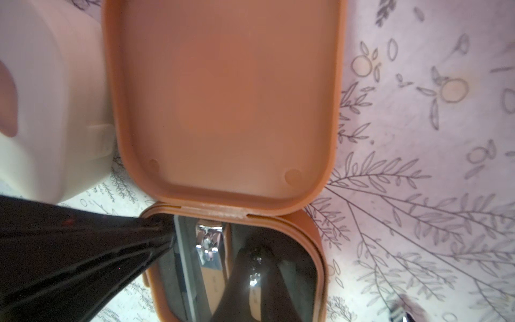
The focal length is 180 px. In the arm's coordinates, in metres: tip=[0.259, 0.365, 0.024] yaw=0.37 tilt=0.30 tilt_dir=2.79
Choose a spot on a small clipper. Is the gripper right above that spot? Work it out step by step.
Small clipper: at (255, 302)
Spot straight below the gripper: (259, 247)
Gap right in the image ≈ -0.001 m
Gap up in the image ≈ -0.033 m
Image right, in the arm's axes = (cos(yaw), sin(yaw)) = (cos(0.37), sin(0.37)) = (0.932, 0.362)
Image up, in the arm's axes = (-sin(yaw), cos(yaw)) = (-0.362, 0.932)
Move = gap right · image right + gap up · image up = -0.001 · (0.932, 0.362) + (-0.033) · (-0.362, 0.932) = (0.011, -0.031) m
Goal = tip + move = (0.259, 0.365) + (0.011, -0.031) = (0.270, 0.334) m
Distance to move = √(0.011² + (-0.031)²) = 0.033 m
Lined up (within 0.02 m)? 0.033 ≥ 0.02, so no
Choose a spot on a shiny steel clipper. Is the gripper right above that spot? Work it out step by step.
Shiny steel clipper: at (209, 251)
Spot straight below the gripper: (259, 247)
Gap right in the image ≈ -0.024 m
Gap up in the image ≈ 0.005 m, ignoring height (the point only appears below the landing spot because of the viewpoint)
Image right, in the arm's axes = (cos(yaw), sin(yaw)) = (cos(0.37), sin(0.37)) = (0.932, 0.362)
Image up, in the arm's axes = (-sin(yaw), cos(yaw)) = (-0.362, 0.932)
Move = gap right · image right + gap up · image up = -0.024 · (0.932, 0.362) + 0.005 · (-0.362, 0.932) = (-0.024, -0.004) m
Goal = tip + move = (0.259, 0.365) + (-0.024, -0.004) = (0.235, 0.361) m
Distance to move = √((-0.024)² + (-0.004)²) = 0.024 m
Lined up (within 0.02 m)? 0.024 ≥ 0.02, so no
